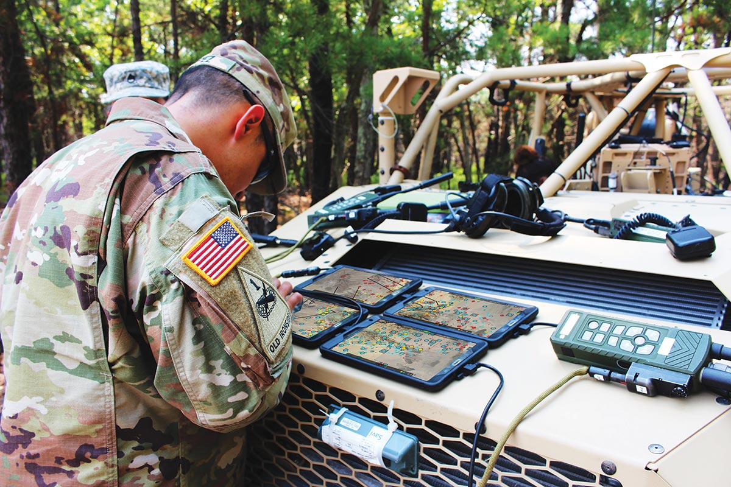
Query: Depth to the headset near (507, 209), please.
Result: roughly 151.8 cm
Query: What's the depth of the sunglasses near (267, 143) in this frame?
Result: roughly 126.9 cm
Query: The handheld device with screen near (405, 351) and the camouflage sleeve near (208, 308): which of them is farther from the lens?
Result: the handheld device with screen
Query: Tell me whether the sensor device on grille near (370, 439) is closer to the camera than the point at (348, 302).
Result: yes
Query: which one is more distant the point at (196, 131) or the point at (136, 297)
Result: the point at (196, 131)
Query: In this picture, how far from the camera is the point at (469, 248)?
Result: roughly 144.4 cm
